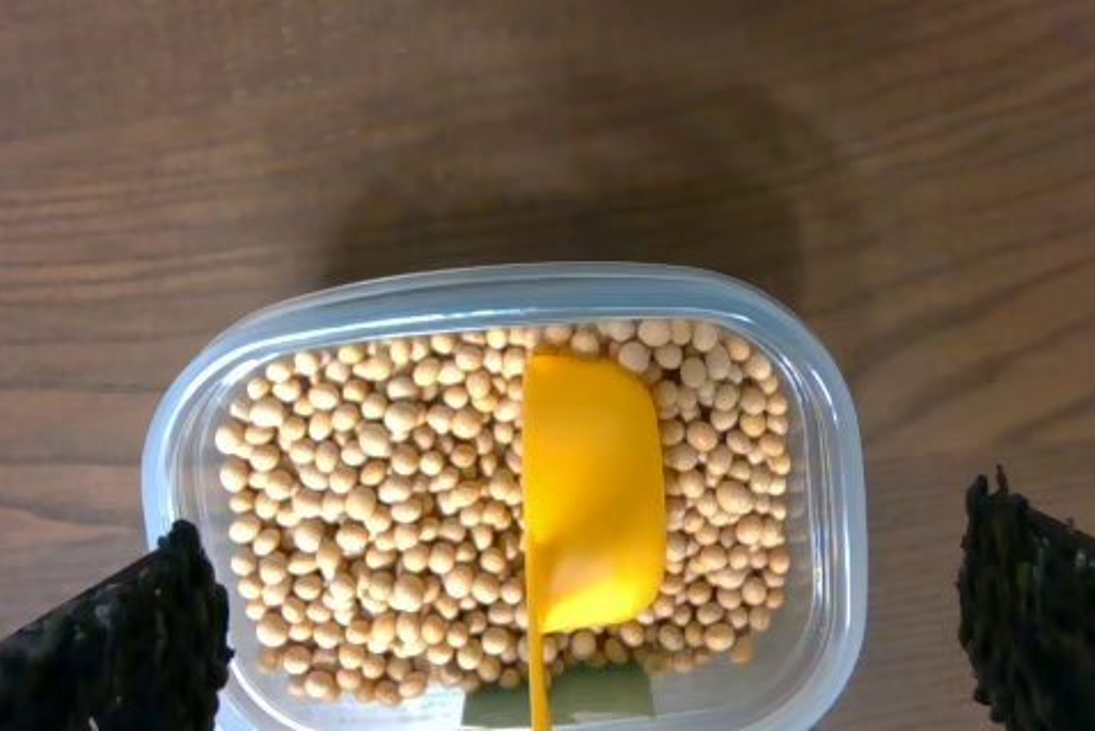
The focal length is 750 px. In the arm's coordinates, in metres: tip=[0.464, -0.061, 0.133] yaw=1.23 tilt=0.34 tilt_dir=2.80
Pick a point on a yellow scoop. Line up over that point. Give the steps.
Yellow scoop: pixel (592, 443)
Spot straight below the gripper: (568, 445)
Error right in the image ~ 0.005 m
Error up in the image ~ 0.001 m
Image right, in the arm's axes = (cos(yaw), sin(yaw)) = (cos(1.23), sin(1.23)) = (0.334, 0.942)
Image up, in the arm's axes = (-sin(yaw), cos(yaw)) = (-0.942, 0.334)
Move = error right * image right + error up * image up = 0.005 * (0.334, 0.942) + 0.001 * (-0.942, 0.334) = (0.001, 0.005) m
New position = tip + move = (0.464, -0.061) + (0.001, 0.005) = (0.465, -0.056) m
Distance to move = sqrt(0.001**2 + 0.005**2) = 0.005 m
Already lined up (within 0.02 m)? 0.005 < 0.02, so yes
